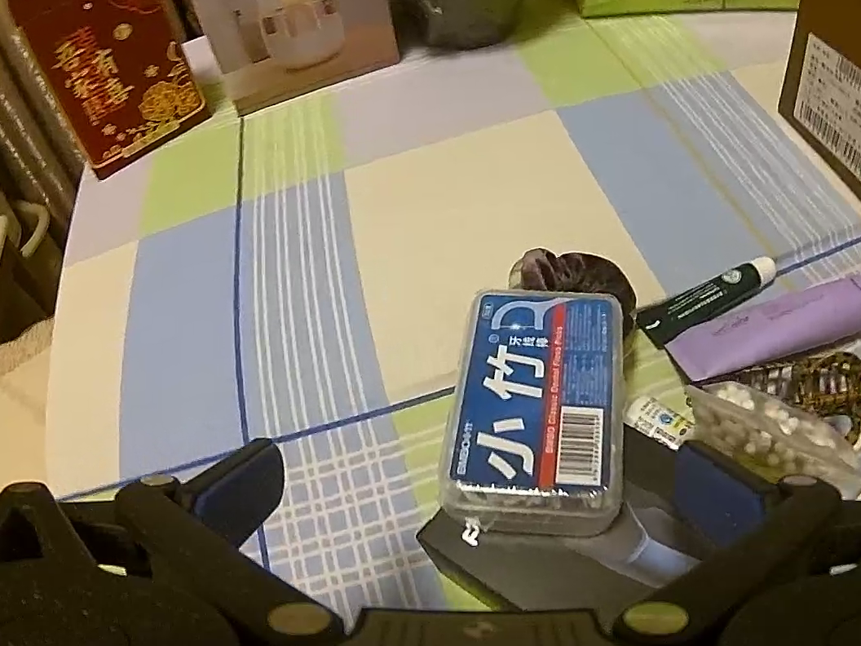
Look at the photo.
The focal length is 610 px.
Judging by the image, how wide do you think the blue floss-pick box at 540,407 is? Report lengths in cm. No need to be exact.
5
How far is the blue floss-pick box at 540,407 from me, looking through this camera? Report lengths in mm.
190
